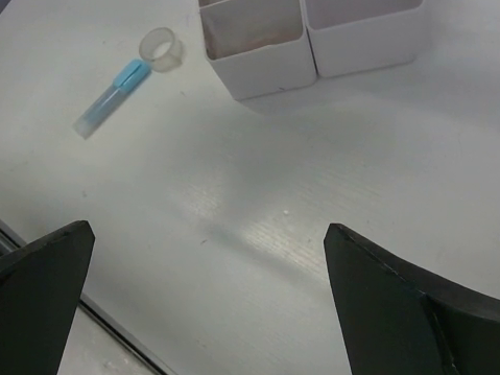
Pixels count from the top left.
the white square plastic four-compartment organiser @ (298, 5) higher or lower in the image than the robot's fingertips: higher
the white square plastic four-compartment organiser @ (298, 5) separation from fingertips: 29 cm
